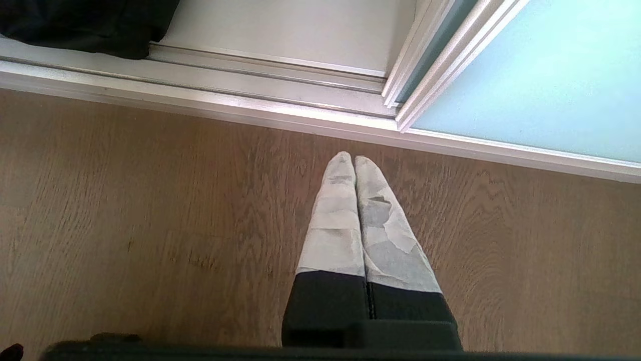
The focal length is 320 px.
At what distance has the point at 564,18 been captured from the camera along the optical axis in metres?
0.229

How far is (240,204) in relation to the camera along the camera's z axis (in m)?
0.569

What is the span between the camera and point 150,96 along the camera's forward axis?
0.530 meters

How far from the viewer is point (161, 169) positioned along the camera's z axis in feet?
1.873

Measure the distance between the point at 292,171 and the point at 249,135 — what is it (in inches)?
3.96

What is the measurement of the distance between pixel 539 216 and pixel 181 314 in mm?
658

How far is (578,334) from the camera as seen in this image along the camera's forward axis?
1.884 feet

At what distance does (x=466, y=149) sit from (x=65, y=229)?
0.707 m

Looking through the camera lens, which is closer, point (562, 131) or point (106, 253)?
point (562, 131)

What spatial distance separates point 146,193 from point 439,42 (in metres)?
0.518

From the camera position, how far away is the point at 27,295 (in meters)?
0.545

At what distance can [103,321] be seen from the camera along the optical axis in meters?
0.545

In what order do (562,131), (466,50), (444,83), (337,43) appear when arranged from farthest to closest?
(337,43)
(562,131)
(444,83)
(466,50)

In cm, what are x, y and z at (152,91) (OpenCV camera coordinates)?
(-27.9, -14.8, 52.3)

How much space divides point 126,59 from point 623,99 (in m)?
0.668

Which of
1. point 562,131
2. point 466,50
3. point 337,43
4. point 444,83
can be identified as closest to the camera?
point 466,50

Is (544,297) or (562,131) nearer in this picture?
(562,131)

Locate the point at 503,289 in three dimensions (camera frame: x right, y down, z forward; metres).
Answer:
(0.320, 0.191, 0.572)

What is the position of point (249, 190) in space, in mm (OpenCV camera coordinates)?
(-131, 15, 571)

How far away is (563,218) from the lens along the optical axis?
0.586 m

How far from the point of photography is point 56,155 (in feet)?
1.865

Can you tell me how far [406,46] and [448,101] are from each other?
81 mm

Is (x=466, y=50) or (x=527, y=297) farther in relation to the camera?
(x=527, y=297)
